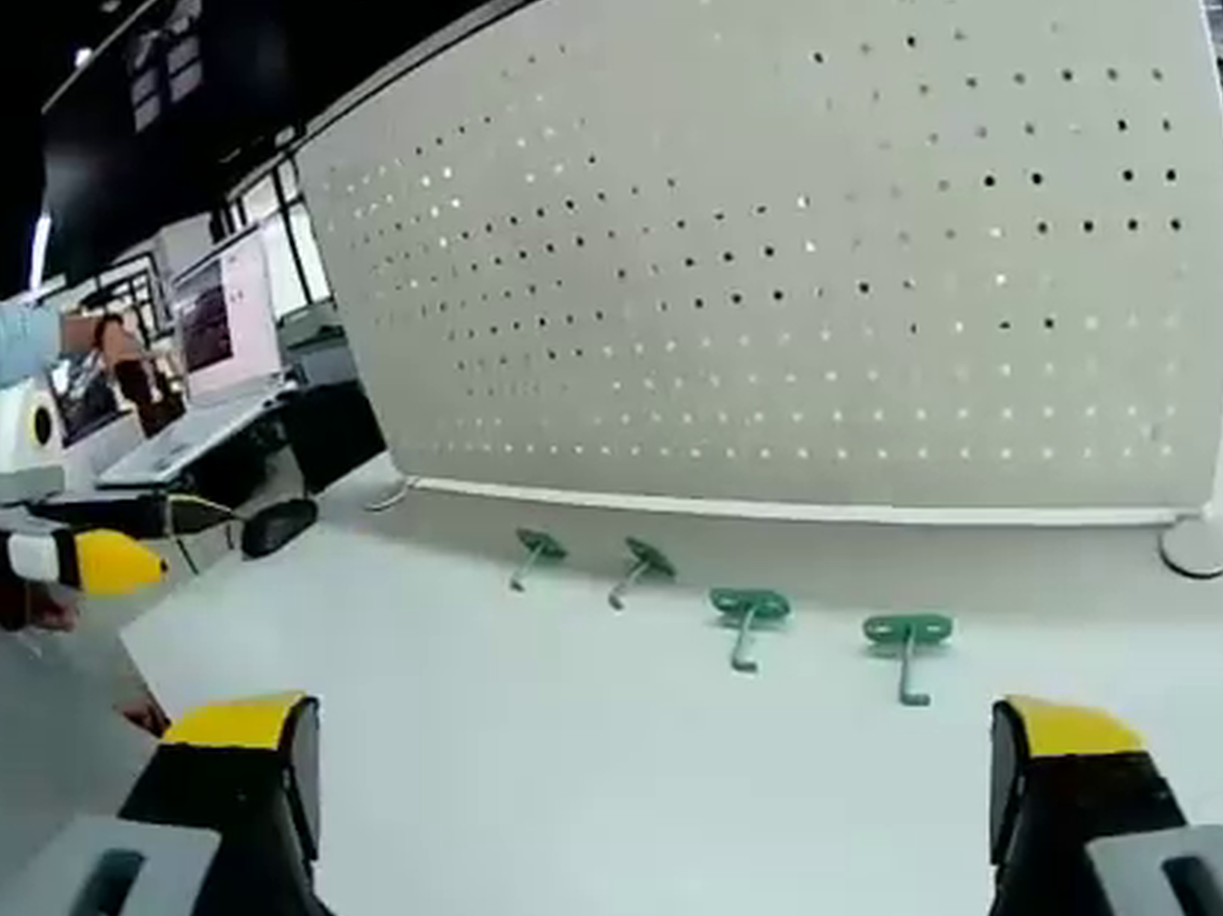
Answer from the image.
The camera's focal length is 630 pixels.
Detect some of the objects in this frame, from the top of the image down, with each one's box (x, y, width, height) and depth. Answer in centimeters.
white laptop: [97, 228, 187, 260]; 81.1 cm
black computer mouse: [239, 499, 77, 59]; 56.5 cm
green hook: [709, 588, 83, 86]; 32.3 cm
green hook: [863, 612, 91, 94]; 26.8 cm

